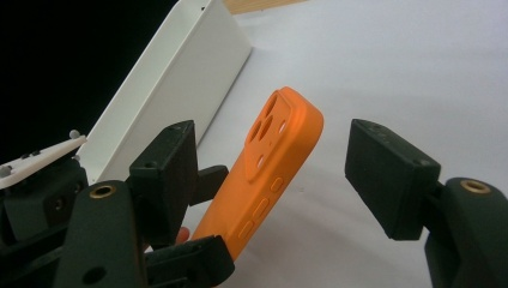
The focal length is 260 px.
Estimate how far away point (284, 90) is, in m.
0.151
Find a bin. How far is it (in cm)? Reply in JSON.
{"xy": [174, 83], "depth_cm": 30.6}
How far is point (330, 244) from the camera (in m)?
0.202
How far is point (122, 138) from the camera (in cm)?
28.3
